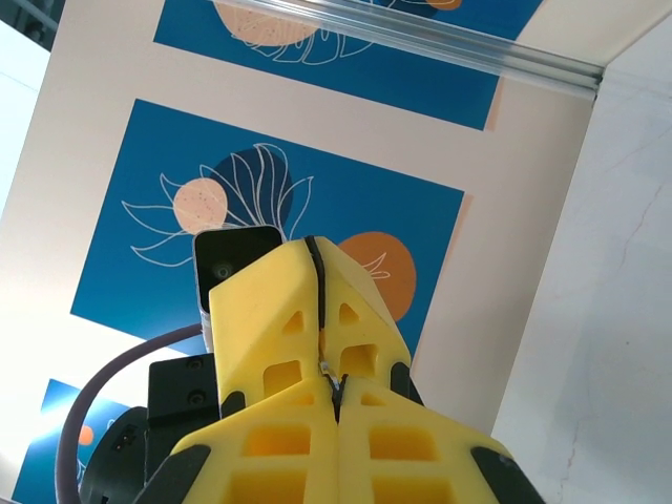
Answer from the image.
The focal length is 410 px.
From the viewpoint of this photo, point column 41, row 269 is 0.76 m away.
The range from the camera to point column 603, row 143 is 0.54 m.
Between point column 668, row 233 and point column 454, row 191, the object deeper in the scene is point column 454, row 191.
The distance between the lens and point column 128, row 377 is 0.73 m.
